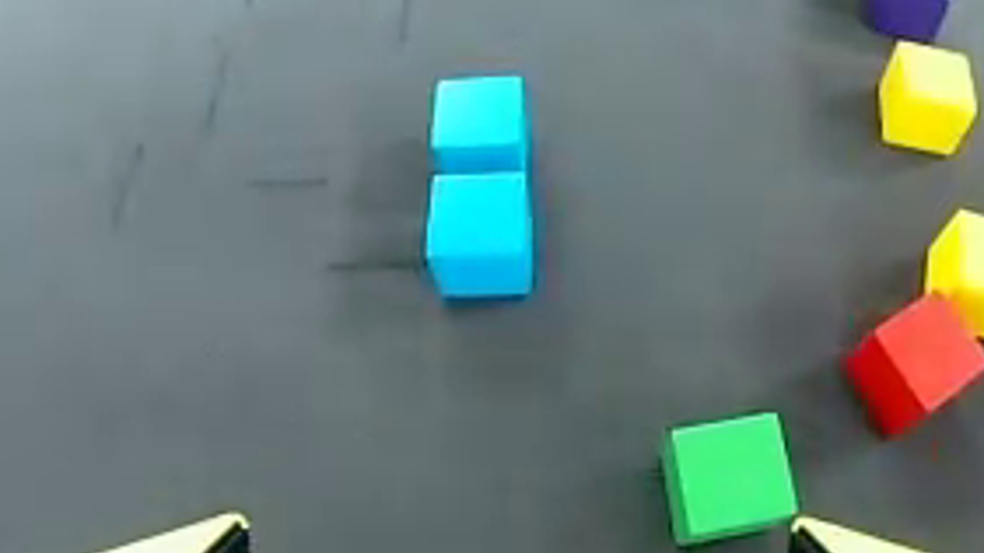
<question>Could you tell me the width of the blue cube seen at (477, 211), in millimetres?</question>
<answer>31 mm</answer>
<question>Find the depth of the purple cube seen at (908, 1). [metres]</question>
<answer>0.270 m</answer>
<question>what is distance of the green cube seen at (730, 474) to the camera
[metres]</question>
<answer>0.185 m</answer>
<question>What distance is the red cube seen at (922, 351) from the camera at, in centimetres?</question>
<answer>19.4 cm</answer>
